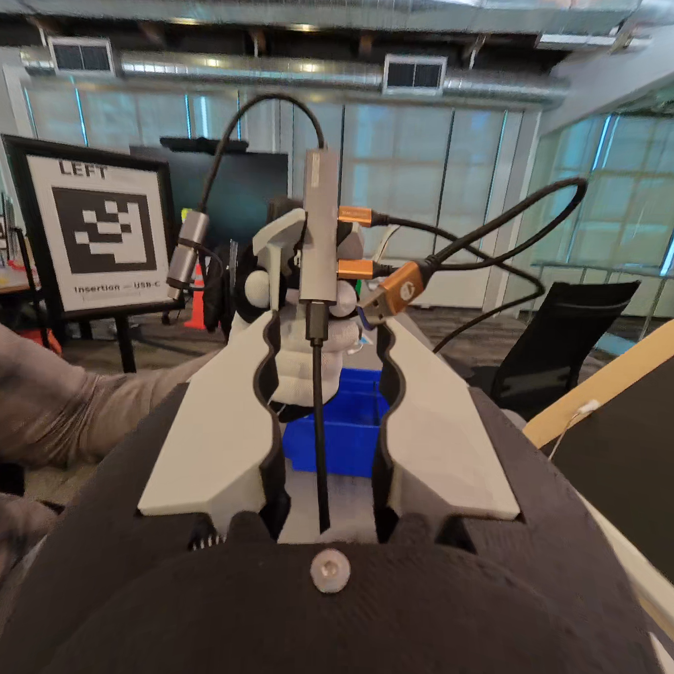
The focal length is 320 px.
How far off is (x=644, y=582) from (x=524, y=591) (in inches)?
8.97

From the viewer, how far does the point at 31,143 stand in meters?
0.533

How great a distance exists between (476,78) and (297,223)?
4.966m

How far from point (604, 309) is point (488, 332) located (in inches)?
127.76

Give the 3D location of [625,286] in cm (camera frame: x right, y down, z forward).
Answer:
(99.8, -17.0, 115.5)

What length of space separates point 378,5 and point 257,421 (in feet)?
11.806

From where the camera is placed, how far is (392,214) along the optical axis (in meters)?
5.029

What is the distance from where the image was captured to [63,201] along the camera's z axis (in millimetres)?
577

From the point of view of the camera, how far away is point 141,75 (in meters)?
3.870

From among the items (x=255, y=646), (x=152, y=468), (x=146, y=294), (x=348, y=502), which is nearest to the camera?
(x=255, y=646)

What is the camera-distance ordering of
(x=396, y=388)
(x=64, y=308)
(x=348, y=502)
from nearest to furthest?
(x=396, y=388), (x=348, y=502), (x=64, y=308)

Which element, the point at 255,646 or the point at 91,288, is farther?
the point at 91,288

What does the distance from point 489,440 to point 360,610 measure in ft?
0.157

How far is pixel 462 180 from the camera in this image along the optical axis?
16.039 feet

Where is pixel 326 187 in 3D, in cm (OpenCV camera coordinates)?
(-0.7, -8.5, 18.8)

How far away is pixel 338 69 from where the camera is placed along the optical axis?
3.856 meters

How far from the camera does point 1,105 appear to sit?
4023 millimetres

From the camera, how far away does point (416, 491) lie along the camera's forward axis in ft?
0.216

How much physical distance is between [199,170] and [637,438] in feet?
13.336

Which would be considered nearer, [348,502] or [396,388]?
[396,388]

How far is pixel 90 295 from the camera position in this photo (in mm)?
635

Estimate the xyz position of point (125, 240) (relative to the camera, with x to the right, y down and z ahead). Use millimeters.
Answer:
(-432, -195, 656)

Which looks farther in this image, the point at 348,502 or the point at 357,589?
the point at 348,502
